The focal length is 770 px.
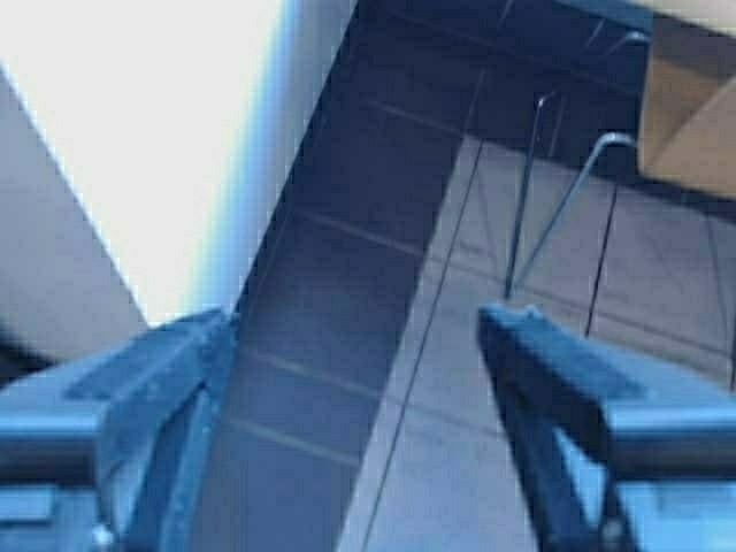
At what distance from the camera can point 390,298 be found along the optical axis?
1372 millimetres

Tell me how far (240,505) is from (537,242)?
0.713 metres

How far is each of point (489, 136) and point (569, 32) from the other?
0.291 metres

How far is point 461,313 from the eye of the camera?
4.512ft

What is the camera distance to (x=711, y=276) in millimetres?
1429

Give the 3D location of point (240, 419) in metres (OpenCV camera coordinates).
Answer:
(-0.213, 0.206, 1.289)

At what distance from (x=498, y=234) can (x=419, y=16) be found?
18.90 inches

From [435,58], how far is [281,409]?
755 millimetres

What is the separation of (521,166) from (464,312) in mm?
318

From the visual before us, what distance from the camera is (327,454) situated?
1.284m

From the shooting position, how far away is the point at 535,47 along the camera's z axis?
1.533 meters

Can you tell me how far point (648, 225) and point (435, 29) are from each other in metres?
0.571

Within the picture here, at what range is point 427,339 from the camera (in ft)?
4.446

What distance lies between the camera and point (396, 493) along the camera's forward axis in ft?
4.180

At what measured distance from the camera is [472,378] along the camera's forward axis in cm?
134.2

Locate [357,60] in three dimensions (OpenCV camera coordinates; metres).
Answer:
(-0.019, -0.464, 1.486)

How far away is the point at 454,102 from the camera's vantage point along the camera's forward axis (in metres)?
1.494

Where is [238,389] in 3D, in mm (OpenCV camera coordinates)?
(-220, 157, 1302)
